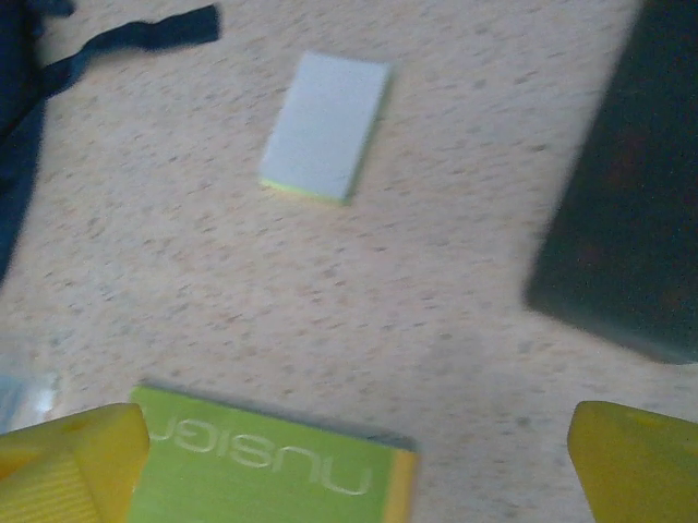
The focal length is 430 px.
If the image were mirrored left to right before planning, on which side, right or left, would the bag located at x=27, y=84 appear?
a. left
b. right
=> b.
Suppose the lens faces north horizontally: is the green notebook located at x=226, y=463 more to the west or east of the image centre?
a. west
b. east
=> a.
